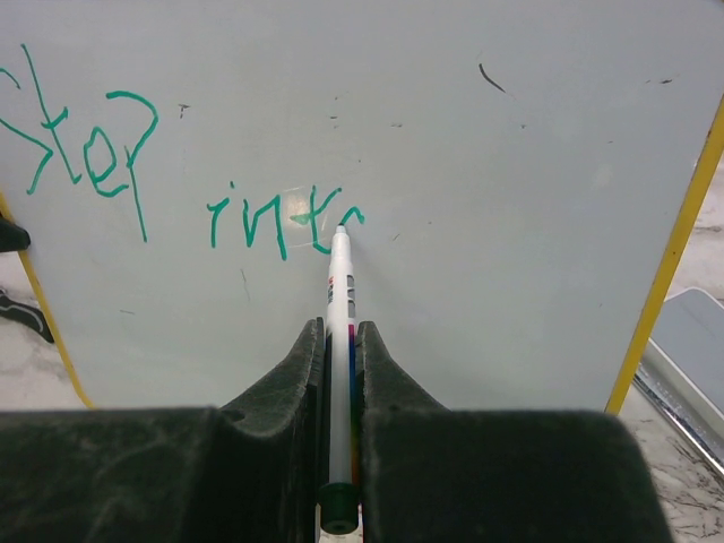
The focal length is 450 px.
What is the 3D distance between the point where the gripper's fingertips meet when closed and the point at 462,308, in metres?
0.072

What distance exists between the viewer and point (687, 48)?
0.135m

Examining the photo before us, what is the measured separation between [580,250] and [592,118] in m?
0.050

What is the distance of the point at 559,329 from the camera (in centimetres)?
19.3

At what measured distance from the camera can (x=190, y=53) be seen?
0.181m

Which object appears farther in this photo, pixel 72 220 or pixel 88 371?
pixel 88 371

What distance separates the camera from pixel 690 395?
30.6cm

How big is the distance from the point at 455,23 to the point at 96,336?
286 millimetres

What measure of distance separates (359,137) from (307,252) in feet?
0.202

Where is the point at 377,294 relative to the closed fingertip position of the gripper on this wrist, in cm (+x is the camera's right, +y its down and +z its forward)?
(1.1, -1.0, 6.2)

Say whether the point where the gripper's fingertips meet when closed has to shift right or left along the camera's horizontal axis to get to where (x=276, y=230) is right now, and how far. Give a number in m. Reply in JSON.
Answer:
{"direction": "left", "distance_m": 0.036}

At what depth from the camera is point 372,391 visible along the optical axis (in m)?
0.090

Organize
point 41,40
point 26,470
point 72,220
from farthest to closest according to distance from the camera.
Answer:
point 72,220 → point 41,40 → point 26,470

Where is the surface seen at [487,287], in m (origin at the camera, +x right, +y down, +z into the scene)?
(0.053, 0.006, 0.193)

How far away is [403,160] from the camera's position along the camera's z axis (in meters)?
0.176

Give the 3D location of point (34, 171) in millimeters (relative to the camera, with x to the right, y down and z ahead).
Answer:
(-178, -56, 235)

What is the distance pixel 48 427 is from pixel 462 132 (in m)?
0.158

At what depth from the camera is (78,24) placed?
7.42 inches

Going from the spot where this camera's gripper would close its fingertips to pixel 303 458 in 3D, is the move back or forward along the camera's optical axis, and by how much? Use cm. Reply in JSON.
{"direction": "back", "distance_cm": 7.1}

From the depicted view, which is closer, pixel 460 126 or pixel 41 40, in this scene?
pixel 460 126

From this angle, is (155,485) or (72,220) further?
(72,220)

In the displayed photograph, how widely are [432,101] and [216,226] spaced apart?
0.395 feet

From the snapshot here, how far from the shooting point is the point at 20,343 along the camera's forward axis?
16.07 inches

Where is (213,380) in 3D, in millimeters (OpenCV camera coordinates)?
(-97, 68, 282)

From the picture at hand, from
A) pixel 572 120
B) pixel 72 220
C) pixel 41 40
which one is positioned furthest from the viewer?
pixel 72 220

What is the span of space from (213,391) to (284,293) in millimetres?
106

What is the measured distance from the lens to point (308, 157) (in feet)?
0.615
